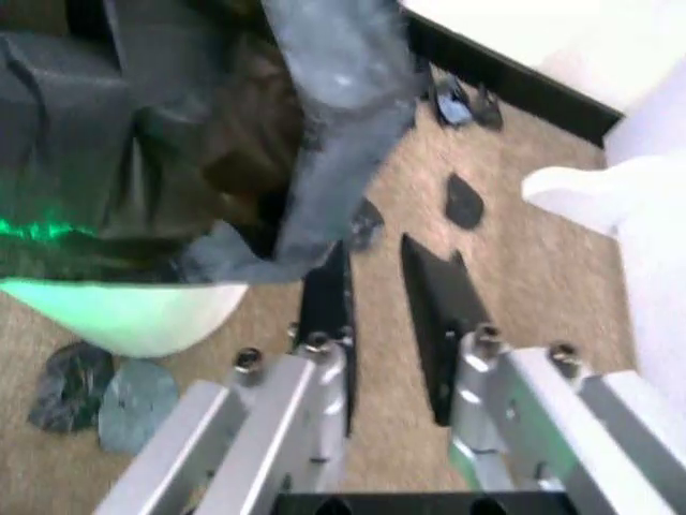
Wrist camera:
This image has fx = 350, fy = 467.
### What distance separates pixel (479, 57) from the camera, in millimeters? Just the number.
571

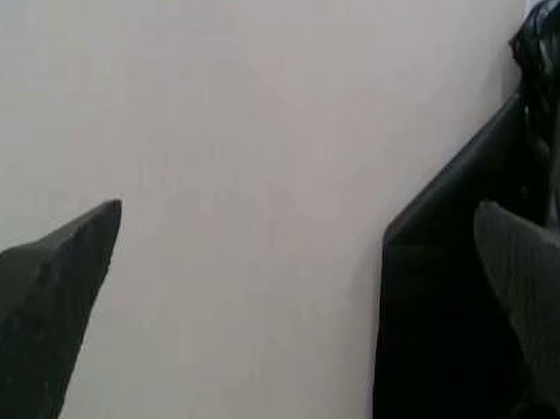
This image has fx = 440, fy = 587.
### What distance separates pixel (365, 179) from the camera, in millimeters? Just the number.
450

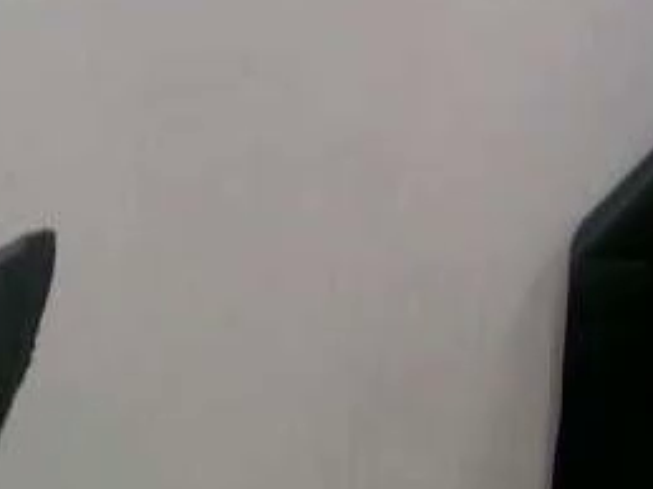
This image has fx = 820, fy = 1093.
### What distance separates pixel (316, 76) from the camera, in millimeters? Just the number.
431

